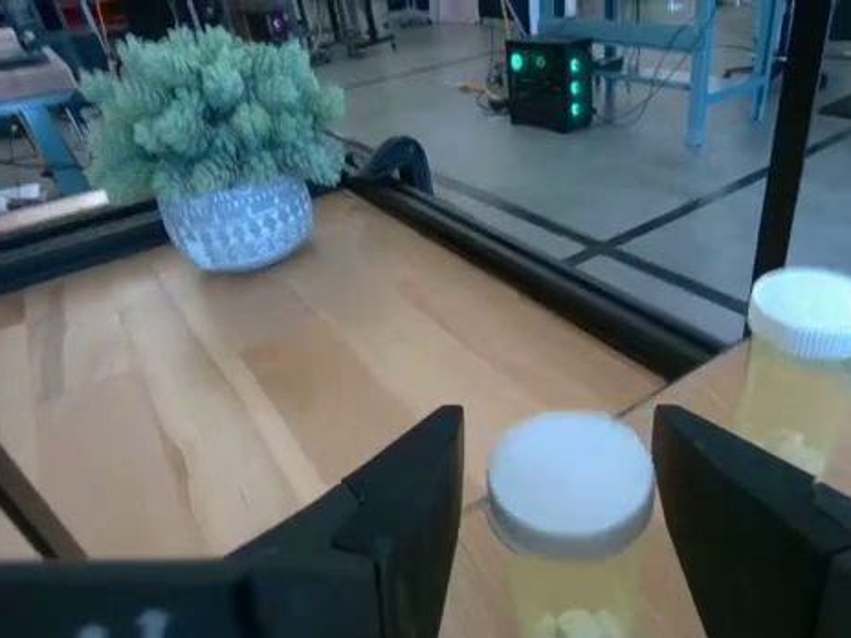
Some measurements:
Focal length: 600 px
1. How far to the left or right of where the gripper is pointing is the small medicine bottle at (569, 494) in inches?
0.1 left
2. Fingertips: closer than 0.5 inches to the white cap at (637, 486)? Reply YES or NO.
NO.
